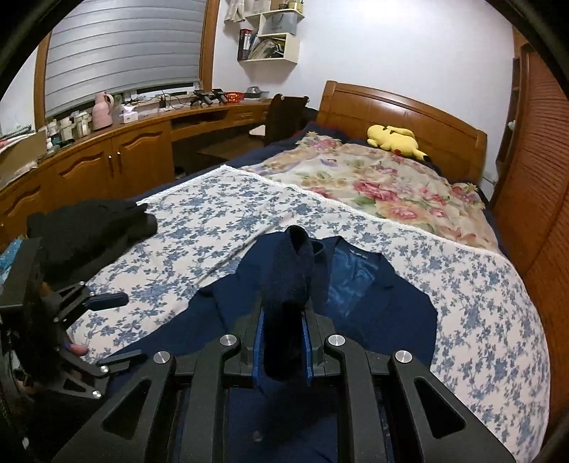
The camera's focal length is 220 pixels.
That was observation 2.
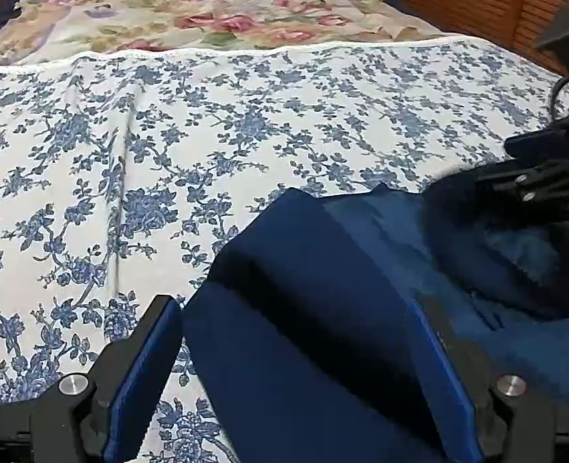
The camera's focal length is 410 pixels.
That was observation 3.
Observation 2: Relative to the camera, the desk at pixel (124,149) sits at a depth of 0.92 m.
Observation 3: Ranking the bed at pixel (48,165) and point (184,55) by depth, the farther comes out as point (184,55).
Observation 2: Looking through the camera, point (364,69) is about 1.26 m away.
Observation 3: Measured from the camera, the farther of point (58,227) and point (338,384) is point (58,227).
